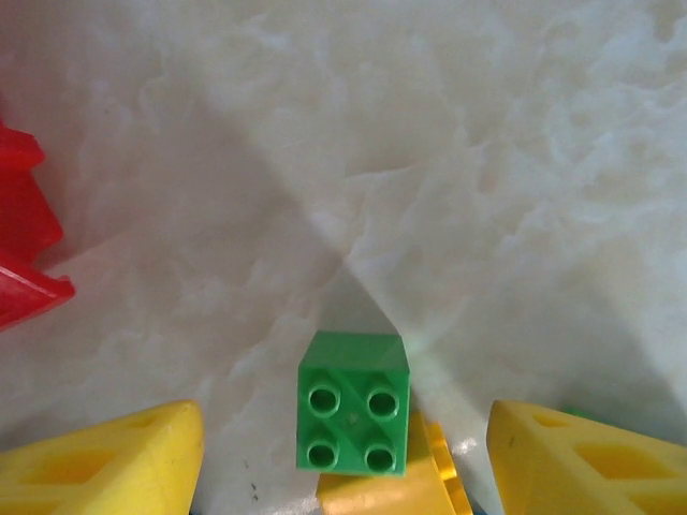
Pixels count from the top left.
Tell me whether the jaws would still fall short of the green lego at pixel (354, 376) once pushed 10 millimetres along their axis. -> yes
